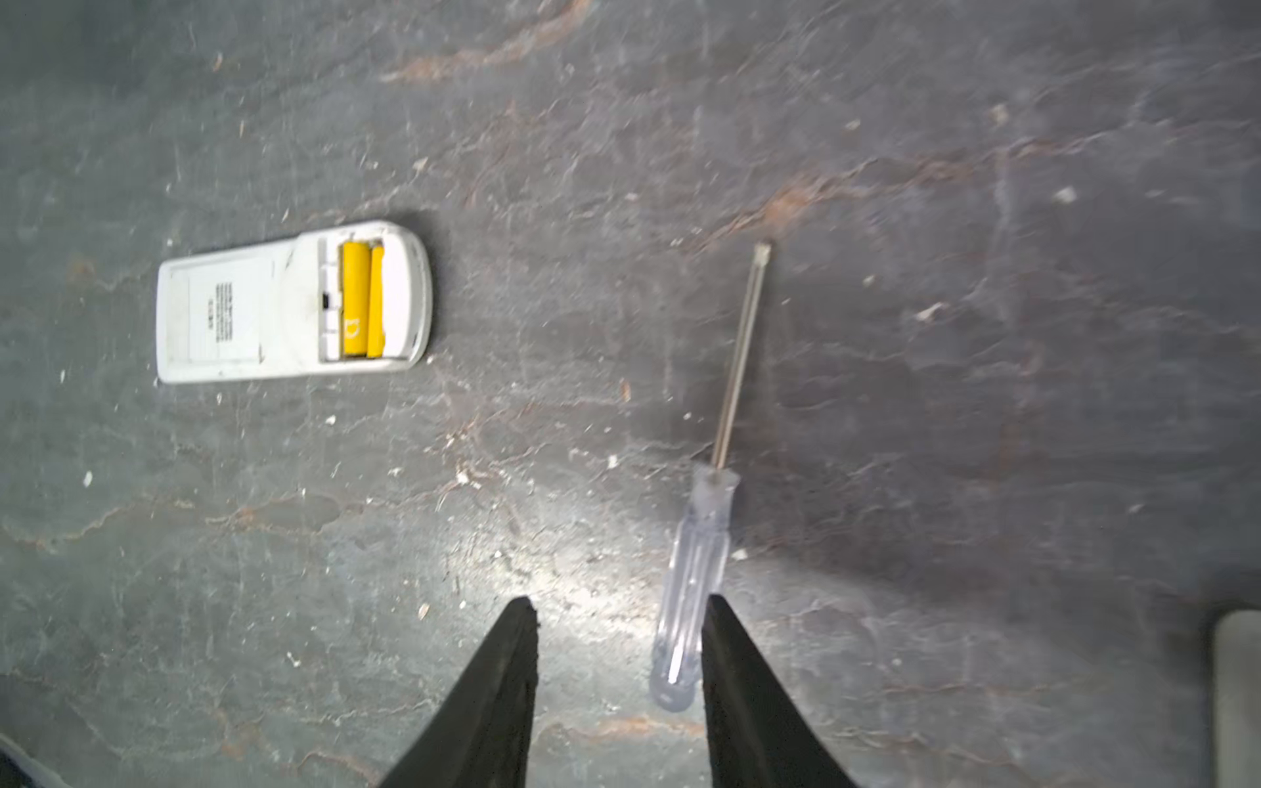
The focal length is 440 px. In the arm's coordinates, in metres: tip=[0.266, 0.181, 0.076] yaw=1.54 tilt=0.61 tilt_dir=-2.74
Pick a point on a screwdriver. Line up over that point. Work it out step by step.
Screwdriver: at (703, 540)
Going straight down, the gripper lands at: (667, 542)
Error right in the image ≈ 0.013 m
Error up in the image ≈ 0.001 m
Image right, in the arm's axes = (cos(yaw), sin(yaw)) = (cos(1.54), sin(1.54)) = (0.031, 1.000)
Image up, in the arm's axes = (-sin(yaw), cos(yaw)) = (-1.000, 0.031)
Move = error right · image right + error up · image up = 0.013 · (0.031, 1.000) + 0.001 · (-1.000, 0.031) = (-0.001, 0.013) m
Target = tip + move = (0.266, 0.181) + (-0.001, 0.013) = (0.265, 0.194) m
Length of the move = √((-0.001)² + 0.013²) = 0.013 m
Lined up before moving (within 0.02 m)? 0.013 < 0.02, so yes
